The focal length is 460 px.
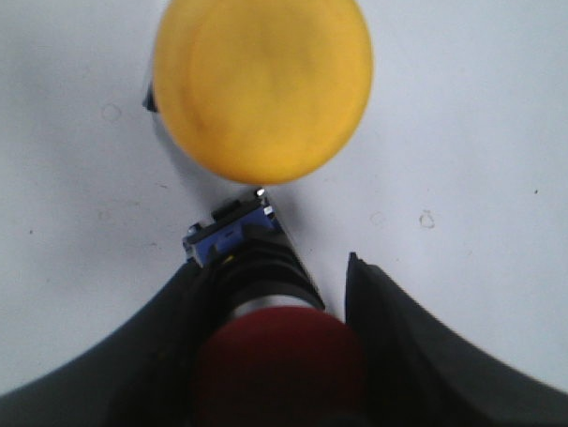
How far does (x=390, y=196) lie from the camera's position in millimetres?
181

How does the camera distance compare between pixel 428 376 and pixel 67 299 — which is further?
pixel 67 299

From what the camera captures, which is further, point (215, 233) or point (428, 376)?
point (215, 233)

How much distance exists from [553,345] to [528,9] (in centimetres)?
17.1

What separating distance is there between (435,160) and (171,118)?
13.5cm

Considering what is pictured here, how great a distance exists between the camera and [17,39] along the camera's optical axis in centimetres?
12.3

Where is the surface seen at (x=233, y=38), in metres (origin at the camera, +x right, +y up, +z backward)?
(-0.008, 0.027, -0.069)

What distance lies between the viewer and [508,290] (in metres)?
0.222

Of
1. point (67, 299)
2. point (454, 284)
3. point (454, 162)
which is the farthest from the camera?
point (454, 284)

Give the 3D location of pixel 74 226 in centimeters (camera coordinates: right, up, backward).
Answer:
(-6.6, -0.4, -14.5)

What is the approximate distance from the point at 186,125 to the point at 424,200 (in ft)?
0.446

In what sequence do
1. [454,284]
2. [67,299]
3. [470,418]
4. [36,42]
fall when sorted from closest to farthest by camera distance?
1. [470,418]
2. [36,42]
3. [67,299]
4. [454,284]

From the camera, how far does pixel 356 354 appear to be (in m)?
0.103

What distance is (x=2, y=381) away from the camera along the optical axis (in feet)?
0.509

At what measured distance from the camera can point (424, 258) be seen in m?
0.198

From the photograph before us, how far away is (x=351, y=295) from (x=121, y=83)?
0.091 meters

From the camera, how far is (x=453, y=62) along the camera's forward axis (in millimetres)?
170

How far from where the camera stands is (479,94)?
0.587 feet

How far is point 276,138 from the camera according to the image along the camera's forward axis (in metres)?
0.077

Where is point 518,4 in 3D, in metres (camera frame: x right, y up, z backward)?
(0.088, 0.078, -0.171)

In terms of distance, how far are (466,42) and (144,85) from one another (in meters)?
0.117

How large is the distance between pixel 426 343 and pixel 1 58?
0.128 meters
